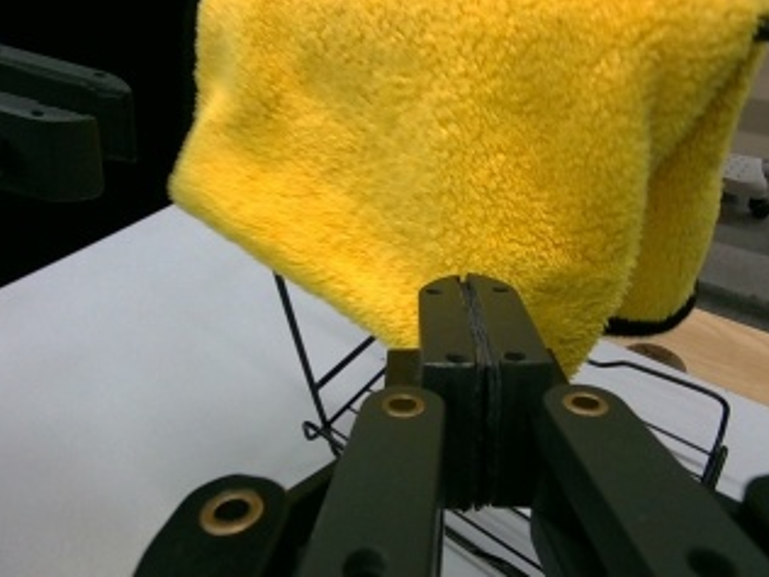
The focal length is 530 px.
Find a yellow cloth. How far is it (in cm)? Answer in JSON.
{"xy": [441, 132], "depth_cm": 12.8}
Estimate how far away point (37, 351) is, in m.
0.454
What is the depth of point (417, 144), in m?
0.132
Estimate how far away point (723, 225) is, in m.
1.607
